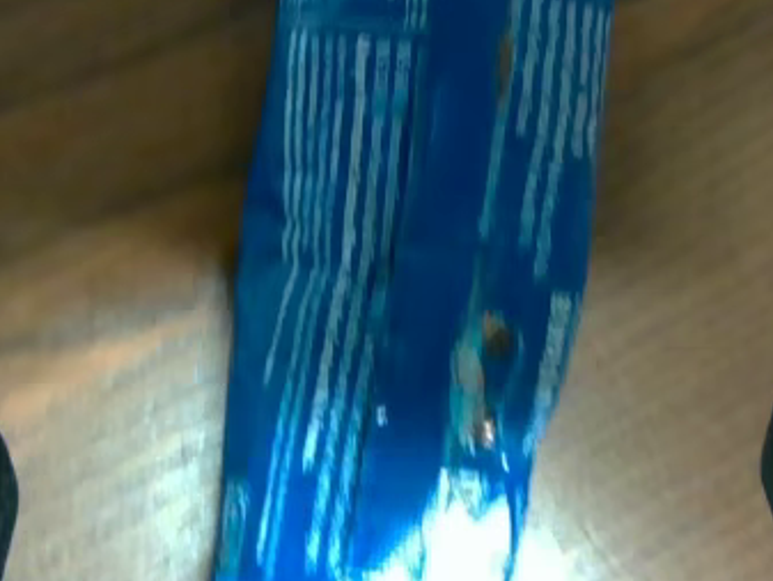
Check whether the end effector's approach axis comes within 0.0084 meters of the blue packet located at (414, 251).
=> no
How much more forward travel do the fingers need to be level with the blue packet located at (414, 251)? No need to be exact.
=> 1 inch
